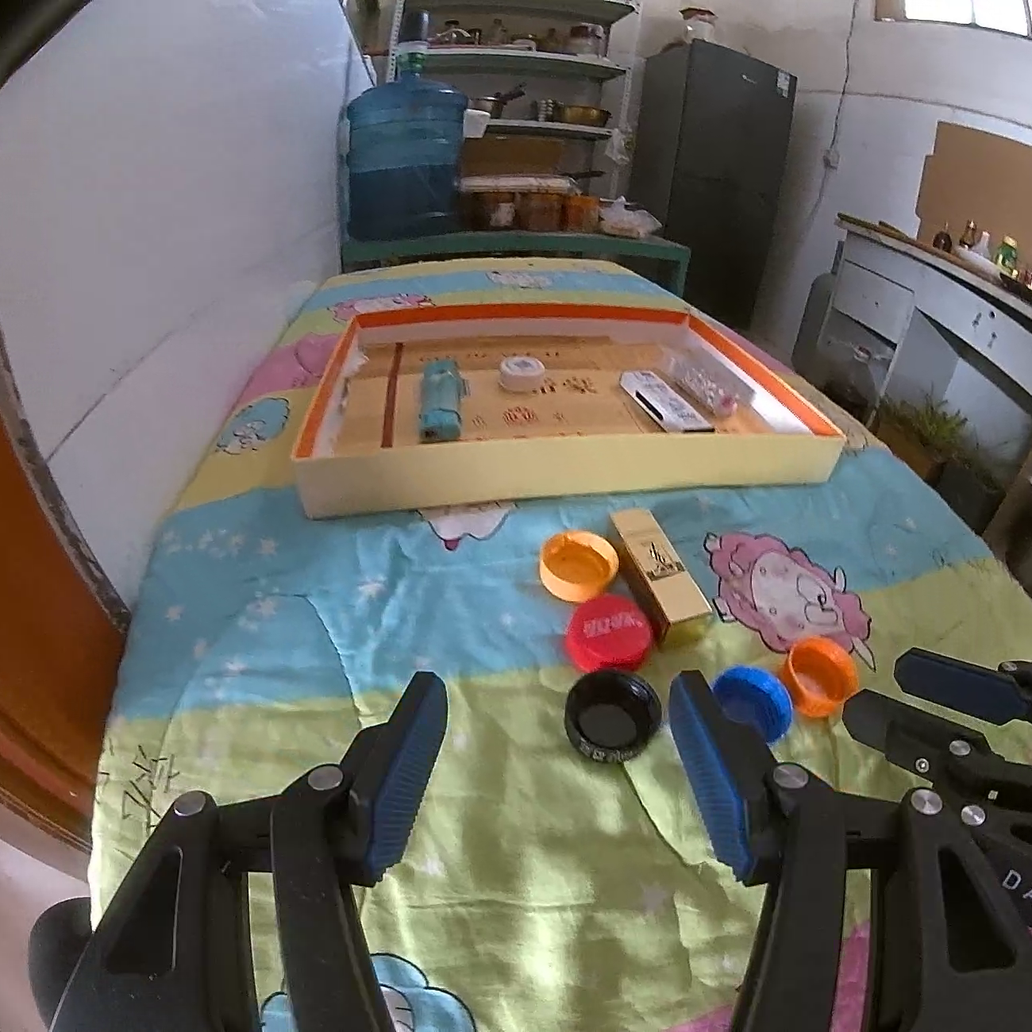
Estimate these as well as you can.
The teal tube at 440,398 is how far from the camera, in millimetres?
264 mm.
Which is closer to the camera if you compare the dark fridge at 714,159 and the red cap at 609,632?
The red cap.
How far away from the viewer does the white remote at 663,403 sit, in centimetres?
29 cm.
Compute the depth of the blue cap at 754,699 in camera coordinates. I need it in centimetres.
16 cm.
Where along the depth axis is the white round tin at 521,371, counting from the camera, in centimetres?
30 cm.
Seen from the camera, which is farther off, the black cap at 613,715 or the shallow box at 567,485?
The shallow box.
